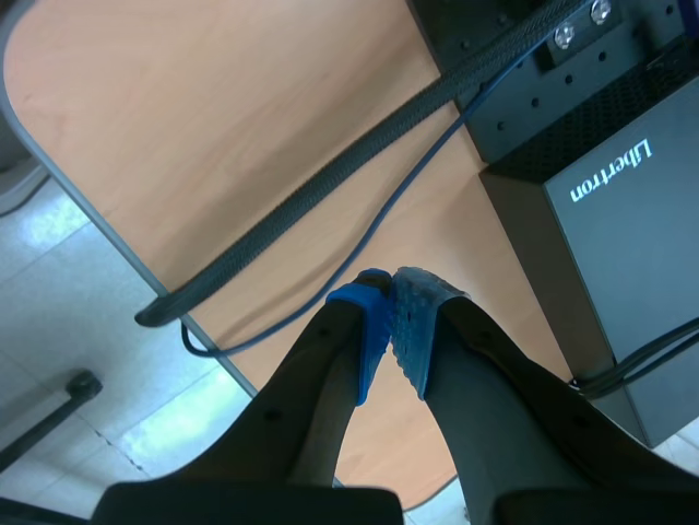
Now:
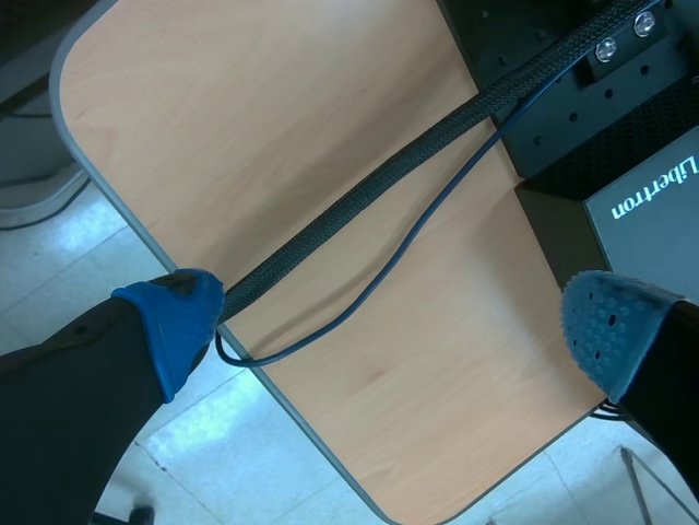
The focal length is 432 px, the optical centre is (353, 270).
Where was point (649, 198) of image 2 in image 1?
[605, 181]
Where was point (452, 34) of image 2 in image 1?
[414, 18]
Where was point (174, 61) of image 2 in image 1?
[127, 43]
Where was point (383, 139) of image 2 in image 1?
[347, 124]
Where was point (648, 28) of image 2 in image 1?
[604, 15]
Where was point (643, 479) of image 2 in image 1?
hidden
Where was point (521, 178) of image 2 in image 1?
[485, 163]
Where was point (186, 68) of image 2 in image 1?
[140, 50]
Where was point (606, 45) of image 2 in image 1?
[565, 31]
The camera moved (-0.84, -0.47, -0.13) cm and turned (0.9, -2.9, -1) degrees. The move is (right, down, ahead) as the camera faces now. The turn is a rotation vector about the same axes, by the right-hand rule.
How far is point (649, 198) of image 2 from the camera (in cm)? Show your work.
In image 1: (605, 181)
Lens distortion: small
With the camera's turn undone = (605, 181) rotated by (-0.9, 2.9, 1) degrees = (636, 190)
Parallax in x = 636 - 649 = -13 px
Pixels from centre = 636 - 353 = 283 px
Depth = (focal length × move right - pixels from centre × move ahead) / parallax = (432 × (-0.84) - 283 × (-0.13)) / (-13) = (-362.88 - (-36.79)) / (-13) = -326.09 / (-13) = 25.1 cm
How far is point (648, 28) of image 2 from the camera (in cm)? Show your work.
In image 1: (604, 15)
Lens distortion: small
With the camera's turn undone = (604, 15) rotated by (-0.9, 2.9, 1) degrees = (636, 21)
Parallax in x = 636 - 648 = -12 px
Pixels from centre = 636 - 353 = 283 px
Depth = (focal length × move right - pixels from centre × move ahead) / parallax = (432 × (-0.84) - 283 × (-0.13)) / (-12) = (-362.88 - (-36.79)) / (-12) = -326.09 / (-12) = 27.2 cm
